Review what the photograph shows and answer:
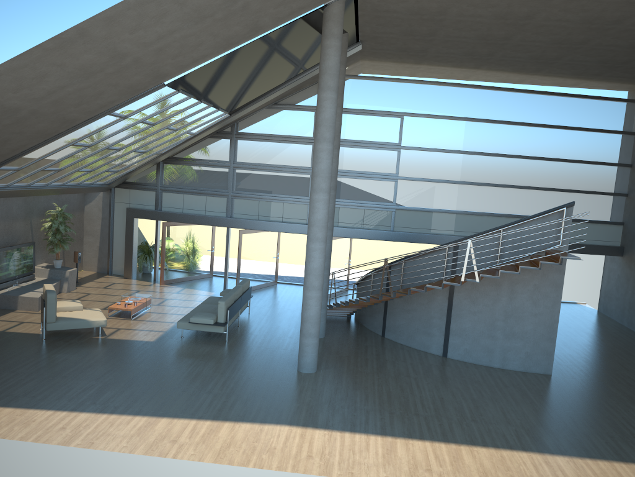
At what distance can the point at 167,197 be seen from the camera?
1734 cm

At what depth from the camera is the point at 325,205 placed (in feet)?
33.6

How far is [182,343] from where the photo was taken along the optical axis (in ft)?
38.7

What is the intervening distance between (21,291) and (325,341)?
25.3 feet

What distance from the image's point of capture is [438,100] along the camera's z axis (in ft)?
53.0

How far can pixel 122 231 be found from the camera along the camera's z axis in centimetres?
1794

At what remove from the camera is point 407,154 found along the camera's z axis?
16289mm

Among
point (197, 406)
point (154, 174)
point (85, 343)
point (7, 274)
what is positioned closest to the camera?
point (197, 406)

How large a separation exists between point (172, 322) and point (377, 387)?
5.61 m

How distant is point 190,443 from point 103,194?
12.4 metres

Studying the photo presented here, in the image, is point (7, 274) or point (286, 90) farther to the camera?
point (286, 90)

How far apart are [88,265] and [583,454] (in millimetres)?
15654

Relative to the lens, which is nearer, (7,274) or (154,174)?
(7,274)

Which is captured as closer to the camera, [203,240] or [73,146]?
[73,146]

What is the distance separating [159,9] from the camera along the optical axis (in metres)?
7.19

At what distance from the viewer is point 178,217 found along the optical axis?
17.0m

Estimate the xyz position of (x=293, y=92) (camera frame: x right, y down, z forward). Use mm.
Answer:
(-715, -4263, 16053)

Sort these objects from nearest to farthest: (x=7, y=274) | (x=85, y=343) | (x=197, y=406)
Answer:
(x=197, y=406) → (x=85, y=343) → (x=7, y=274)

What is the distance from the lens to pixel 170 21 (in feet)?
25.3

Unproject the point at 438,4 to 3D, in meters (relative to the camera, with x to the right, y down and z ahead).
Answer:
(2.26, -4.38, 10.29)

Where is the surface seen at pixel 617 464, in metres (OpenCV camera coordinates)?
(4.32, 3.25, 7.92)

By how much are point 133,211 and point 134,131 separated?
540 cm

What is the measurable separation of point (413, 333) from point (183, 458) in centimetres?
676
